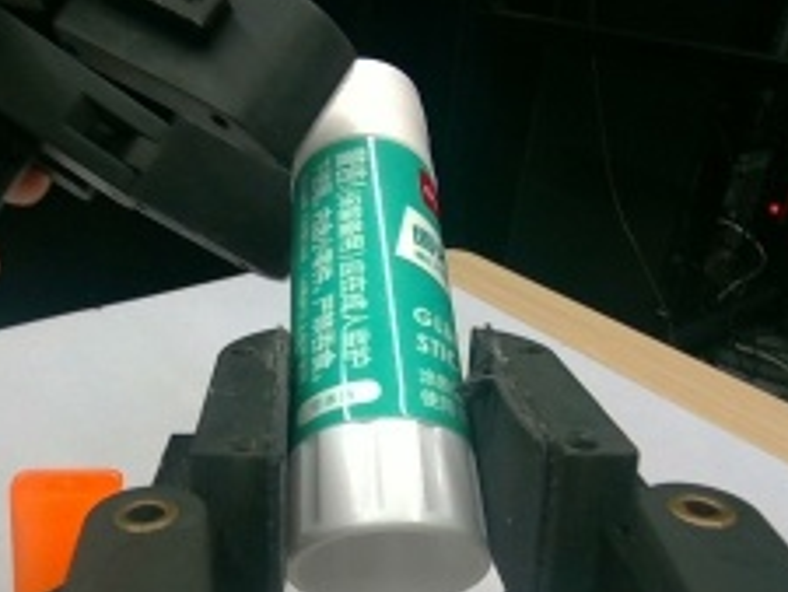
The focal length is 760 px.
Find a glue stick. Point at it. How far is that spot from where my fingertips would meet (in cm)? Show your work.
Where the fingertips would meet: pixel (373, 393), depth ≈ 11.2 cm
Glue stick: pixel (383, 499), depth ≈ 7.7 cm
Ahead = object depth − fingertip depth = 7.7 − 11.2 = -3.5 cm
Right of the fingertips ≈ -0.2 cm
Down from the fingertips ≈ 0.9 cm
Total distance = √(ahead² + right² + down²) = √((-3.5)² + (-0.2)² + 0.9²) = 3.6 cm
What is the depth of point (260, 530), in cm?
7.2
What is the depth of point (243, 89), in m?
0.108
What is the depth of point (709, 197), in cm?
180.4
